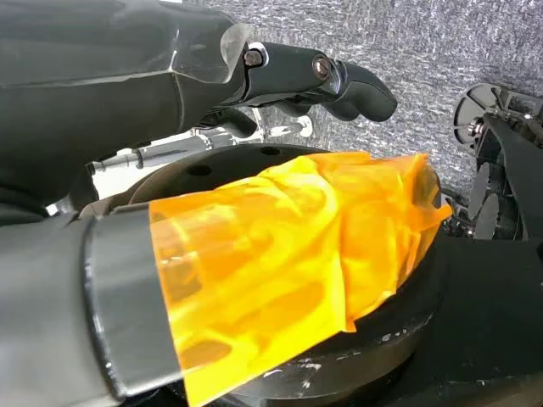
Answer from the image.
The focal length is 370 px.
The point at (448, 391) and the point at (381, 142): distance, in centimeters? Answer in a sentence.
The segment joining the point at (448, 391) and the point at (381, 142) has a length of 85.4 cm.
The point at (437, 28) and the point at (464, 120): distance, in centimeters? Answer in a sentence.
The segment joining the point at (437, 28) and the point at (464, 120) has a length of 19.8 cm.
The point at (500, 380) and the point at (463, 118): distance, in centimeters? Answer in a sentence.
The segment joining the point at (500, 380) and the point at (463, 118) has a length of 69.4 cm.
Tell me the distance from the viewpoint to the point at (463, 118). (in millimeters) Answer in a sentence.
The point at (463, 118) is at a depth of 710 mm.
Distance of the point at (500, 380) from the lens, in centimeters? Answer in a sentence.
The distance from the camera to the point at (500, 380) is 13.0 cm.
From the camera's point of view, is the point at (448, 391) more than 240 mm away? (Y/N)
N
